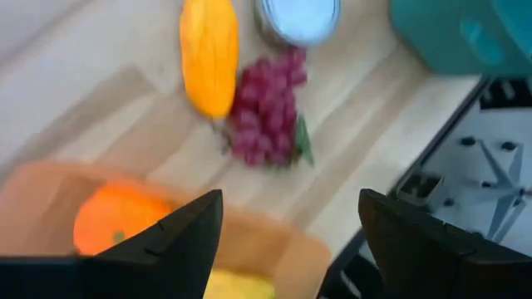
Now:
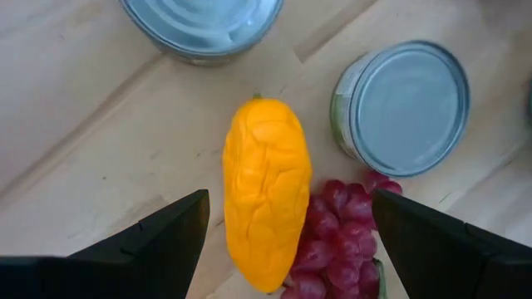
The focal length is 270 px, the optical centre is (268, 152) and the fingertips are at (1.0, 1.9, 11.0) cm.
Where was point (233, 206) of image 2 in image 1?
[188, 44]
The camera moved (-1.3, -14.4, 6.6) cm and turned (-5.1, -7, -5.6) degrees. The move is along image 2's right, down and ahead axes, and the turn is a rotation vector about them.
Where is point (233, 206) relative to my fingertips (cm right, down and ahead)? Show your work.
Same point in image 1: (188, 44)
Lens distortion: small
Corrected for the turn = (188, 44) rotated by (5.1, 7, 5.6) degrees = (232, 12)
Disparity in y = 12 - 206 = -194 px
Pixels from centre = 12 - 152 = -140 px
Depth = (focal length * move down - pixels from centre * move ahead) / disparity = (270 * (-14.4) - (-140) * 6.6) / (-194) = (-3888 - (-924)) / (-194) = -2964 / (-194) = 15.3 cm
Right of the camera = (x - centre x) * depth / focal length = (233 - 268) * 15.3 / 270 = -2.0 cm
Down from the camera = (y - centre y) * depth / focal length = (206 - 152) * 15.3 / 270 = 3.1 cm
From the fingertips = (right, down, depth) - fingertips = (-2.0, 3.1, 15.3) - (1.0, 1.9, 11.0) = (-3.0, 1.2, 4.3) cm
Between the fingers? no
